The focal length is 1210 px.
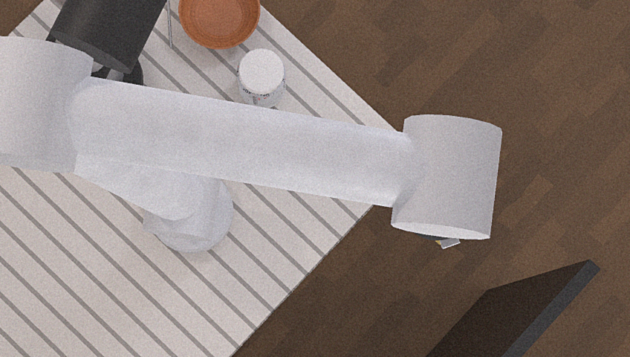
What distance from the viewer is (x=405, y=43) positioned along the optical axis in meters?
2.543

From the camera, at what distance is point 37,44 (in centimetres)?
107.4

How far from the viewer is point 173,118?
110.3 centimetres

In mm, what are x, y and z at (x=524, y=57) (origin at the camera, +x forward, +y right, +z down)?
(2546, 438, -253)

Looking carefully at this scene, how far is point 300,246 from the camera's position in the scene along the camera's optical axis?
1.847 m

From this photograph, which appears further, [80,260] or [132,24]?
[80,260]

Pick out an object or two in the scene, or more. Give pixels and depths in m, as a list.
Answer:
- jar (261, 78): 1.768 m

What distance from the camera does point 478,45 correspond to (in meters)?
2.547

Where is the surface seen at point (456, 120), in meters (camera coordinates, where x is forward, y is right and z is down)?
(1.148, 0.134, -0.055)

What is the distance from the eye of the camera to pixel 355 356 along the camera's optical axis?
2.450 meters

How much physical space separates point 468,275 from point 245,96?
842 mm

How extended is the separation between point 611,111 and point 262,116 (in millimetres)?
1560

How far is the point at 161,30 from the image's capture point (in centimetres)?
188.9

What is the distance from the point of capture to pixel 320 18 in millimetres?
2546

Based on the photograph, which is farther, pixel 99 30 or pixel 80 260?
pixel 80 260

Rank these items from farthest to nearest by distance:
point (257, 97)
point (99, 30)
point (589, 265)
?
point (257, 97) > point (589, 265) > point (99, 30)

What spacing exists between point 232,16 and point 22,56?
841 mm
